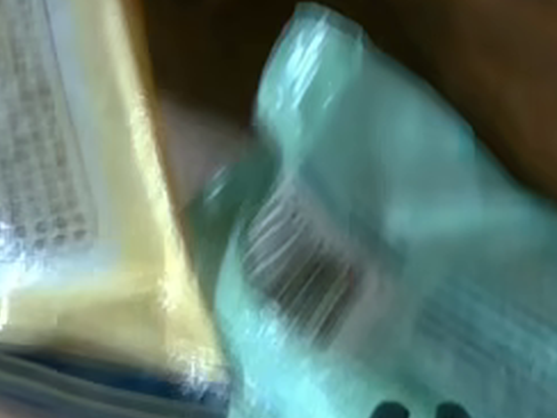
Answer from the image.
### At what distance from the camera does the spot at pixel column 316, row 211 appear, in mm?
Approx. 121 millimetres.

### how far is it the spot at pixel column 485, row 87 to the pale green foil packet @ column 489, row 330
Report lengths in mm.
Approx. 42 millimetres.

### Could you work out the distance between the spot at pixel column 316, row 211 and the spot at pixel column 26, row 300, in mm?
Approx. 48 millimetres.

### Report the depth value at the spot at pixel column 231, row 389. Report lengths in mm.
Approx. 128 millimetres.

